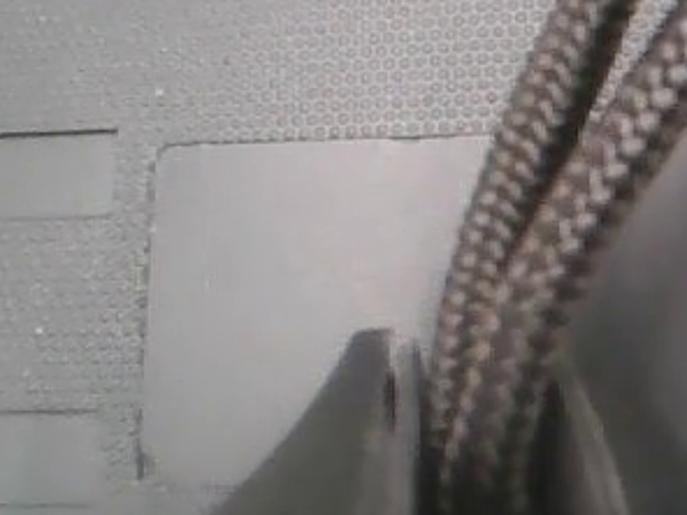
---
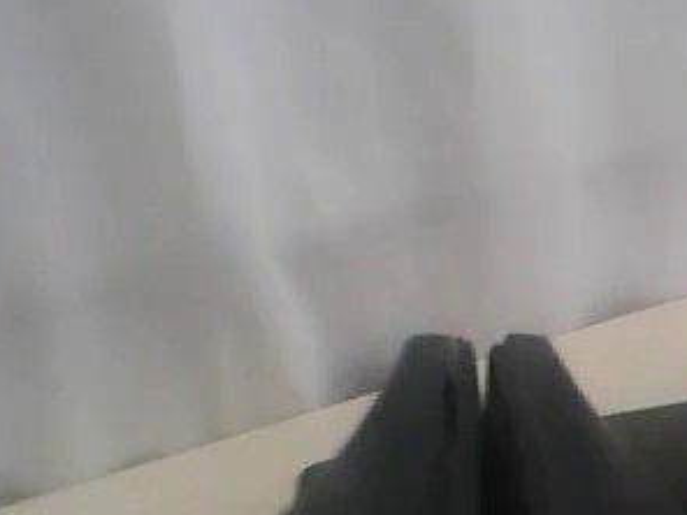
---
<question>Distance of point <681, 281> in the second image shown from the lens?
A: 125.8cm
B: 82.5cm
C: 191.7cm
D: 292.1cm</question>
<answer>B: 82.5cm</answer>
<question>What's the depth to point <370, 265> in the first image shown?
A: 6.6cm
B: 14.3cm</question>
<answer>B: 14.3cm</answer>
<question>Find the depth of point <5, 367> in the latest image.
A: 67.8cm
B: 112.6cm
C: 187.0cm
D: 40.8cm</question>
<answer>A: 67.8cm</answer>
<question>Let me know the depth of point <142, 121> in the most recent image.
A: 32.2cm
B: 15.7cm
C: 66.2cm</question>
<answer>C: 66.2cm</answer>
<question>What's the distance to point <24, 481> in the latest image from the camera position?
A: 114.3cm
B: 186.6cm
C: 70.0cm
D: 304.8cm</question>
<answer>C: 70.0cm</answer>
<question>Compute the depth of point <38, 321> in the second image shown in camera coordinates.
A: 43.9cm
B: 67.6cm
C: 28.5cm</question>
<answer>B: 67.6cm</answer>
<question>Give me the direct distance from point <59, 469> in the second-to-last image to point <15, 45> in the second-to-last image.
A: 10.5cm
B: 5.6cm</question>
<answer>B: 5.6cm</answer>
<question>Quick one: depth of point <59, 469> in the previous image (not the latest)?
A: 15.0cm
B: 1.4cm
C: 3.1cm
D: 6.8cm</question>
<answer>A: 15.0cm</answer>
